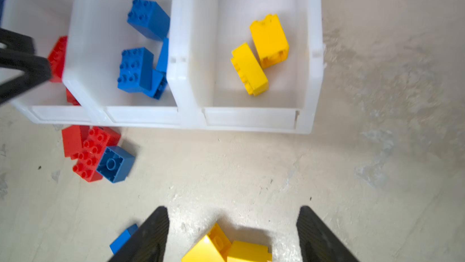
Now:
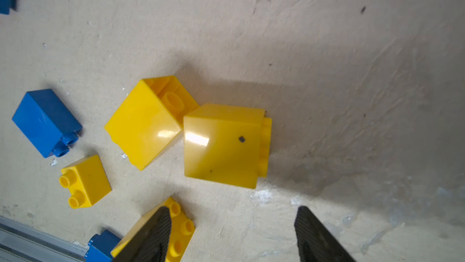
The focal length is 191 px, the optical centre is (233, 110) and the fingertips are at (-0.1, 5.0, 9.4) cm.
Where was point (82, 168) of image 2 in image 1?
out of view
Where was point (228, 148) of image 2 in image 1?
out of view
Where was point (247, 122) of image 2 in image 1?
out of view
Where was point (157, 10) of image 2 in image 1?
[210, 186]
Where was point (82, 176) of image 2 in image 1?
out of view
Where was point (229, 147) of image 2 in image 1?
out of view
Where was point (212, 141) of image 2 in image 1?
out of view
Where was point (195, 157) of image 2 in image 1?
out of view
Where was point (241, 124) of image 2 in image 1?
out of view
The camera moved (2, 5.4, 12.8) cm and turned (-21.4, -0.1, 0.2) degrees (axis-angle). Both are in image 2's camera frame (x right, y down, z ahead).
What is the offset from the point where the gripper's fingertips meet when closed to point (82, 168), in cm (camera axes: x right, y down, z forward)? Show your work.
In image 1: out of view, so can't triangulate
Depth by eye ≈ 14.2 cm
Right of the camera ≈ -11.3 cm
Down from the camera ≈ 4.1 cm
From the fingertips = (right, down, depth) − fingertips = (-11.3, 4.1, 14.2) − (-0.1, 5.0, 9.4) = (-11.2, -0.9, 4.8) cm
If I closed now, would that point be between the fingertips? no
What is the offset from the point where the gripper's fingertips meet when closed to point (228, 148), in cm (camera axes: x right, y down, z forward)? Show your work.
In image 1: out of view, so can't triangulate
Depth by eye ≈ 9.2 cm
Right of the camera = (x − centre x) × depth ÷ focal length = (228 − 233) × 9.2 ÷ 191 = -0.2 cm
Down from the camera = (y − centre y) × depth ÷ focal length = (148 − 110) × 9.2 ÷ 191 = 1.8 cm
From the fingertips = (right, down, depth) − fingertips = (-0.2, 1.8, 9.2) − (-0.1, 5.0, 9.4) = (-0.1, -3.2, -0.2) cm
If I closed now, would that point be between the fingertips? no
